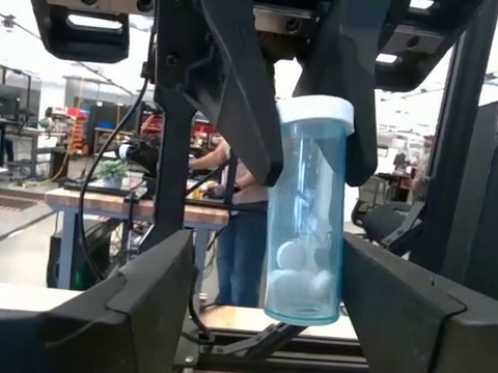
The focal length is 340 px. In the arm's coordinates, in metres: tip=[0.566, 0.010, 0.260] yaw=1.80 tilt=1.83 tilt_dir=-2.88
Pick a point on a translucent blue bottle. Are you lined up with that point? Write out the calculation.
Translucent blue bottle: pixel (306, 195)
Going straight down, the gripper lands at: (269, 247)
Offset right in the image ≈ 0.008 m
Offset up in the image ≈ -0.006 m (as if seen from straight overhead; perspective puts the point's pixel above the landing spot)
Image right, in the arm's axes = (cos(yaw), sin(yaw)) = (cos(1.80), sin(1.80)) = (-0.227, 0.974)
Image up, in the arm's axes = (-sin(yaw), cos(yaw)) = (-0.974, -0.227)
Move = offset right × image right + offset up × image up = 0.008 × (-0.227, 0.974) + (-0.006) × (-0.974, -0.227) = (0.004, 0.009) m
Goal = tip + move = (0.566, 0.010) + (0.004, 0.009) = (0.570, 0.019) m
Length of the move = √(0.004² + 0.009²) = 0.010 m
Lined up (within 0.02 m)? 0.010 < 0.02, so yes
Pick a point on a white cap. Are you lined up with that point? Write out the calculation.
White cap: pixel (315, 107)
Going straight down, the gripper lands at: (269, 247)
Offset right in the image ≈ 0.007 m
Offset up in the image ≈ -0.005 m (as if seen from straight overhead; perspective puts the point's pixel above the landing spot)
Image right, in the arm's axes = (cos(yaw), sin(yaw)) = (cos(1.80), sin(1.80)) = (-0.227, 0.974)
Image up, in the arm's axes = (-sin(yaw), cos(yaw)) = (-0.974, -0.227)
Move = offset right × image right + offset up × image up = 0.007 × (-0.227, 0.974) + (-0.005) × (-0.974, -0.227) = (0.003, 0.008) m
Goal = tip + move = (0.566, 0.010) + (0.003, 0.008) = (0.569, 0.018) m
Length of the move = √(0.003² + 0.008²) = 0.009 m
Lined up (within 0.02 m)? 0.009 < 0.02, so yes
